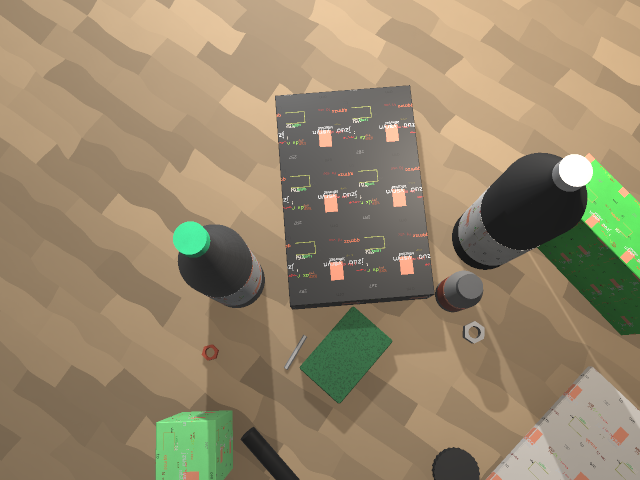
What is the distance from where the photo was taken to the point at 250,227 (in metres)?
0.841

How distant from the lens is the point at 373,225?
0.782m

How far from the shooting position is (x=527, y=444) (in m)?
0.770

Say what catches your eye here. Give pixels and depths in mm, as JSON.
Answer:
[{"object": "bottle", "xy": [459, 291], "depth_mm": 718}, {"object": "box", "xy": [352, 198], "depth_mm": 789}]

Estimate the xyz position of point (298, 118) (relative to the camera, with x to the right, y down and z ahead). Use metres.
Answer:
(-0.029, -0.164, 0.811)

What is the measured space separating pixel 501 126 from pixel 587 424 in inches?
16.55

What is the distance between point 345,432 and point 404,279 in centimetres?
21.6

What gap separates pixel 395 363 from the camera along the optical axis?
31.67 inches

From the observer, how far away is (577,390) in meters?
0.782

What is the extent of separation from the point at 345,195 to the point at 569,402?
396 mm

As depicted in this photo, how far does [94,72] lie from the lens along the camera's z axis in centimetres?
88.7

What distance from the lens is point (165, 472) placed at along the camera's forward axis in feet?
2.155

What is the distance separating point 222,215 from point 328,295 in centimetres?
19.8

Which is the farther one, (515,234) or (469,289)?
(469,289)

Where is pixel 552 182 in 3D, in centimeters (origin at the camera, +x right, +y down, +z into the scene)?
(21.2, -5.2, 54.8)

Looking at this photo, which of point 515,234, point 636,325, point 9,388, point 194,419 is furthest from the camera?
point 9,388

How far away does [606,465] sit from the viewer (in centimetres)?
76.4

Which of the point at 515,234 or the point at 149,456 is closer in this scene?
the point at 515,234
